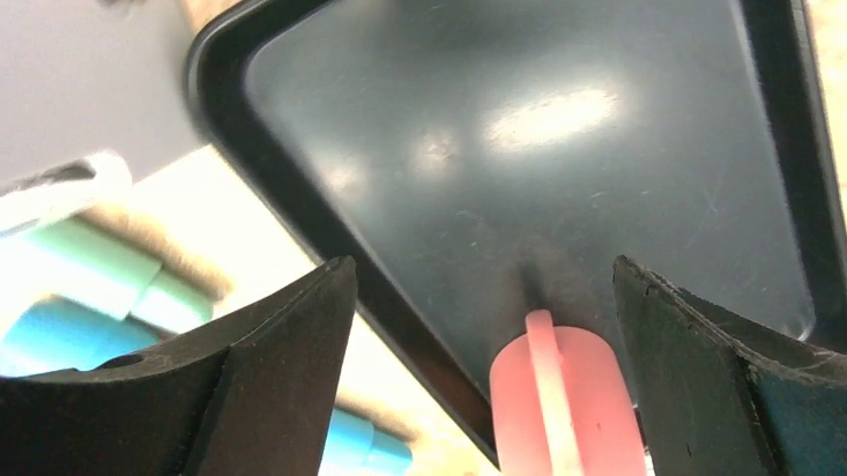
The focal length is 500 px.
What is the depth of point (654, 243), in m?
0.277
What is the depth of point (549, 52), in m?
0.221
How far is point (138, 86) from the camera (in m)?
0.178
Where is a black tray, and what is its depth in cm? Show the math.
Position in the image: (507, 103)
Endpoints: (281, 216), (823, 115)
Size in the image = sqrt((823 - 281)^2 + (216 - 115)^2) = 551 px
Actual size: about 24.7 cm
Depth = focal length * actual size / size in the image = 500 * 24.7 / 551 = 22.4 cm
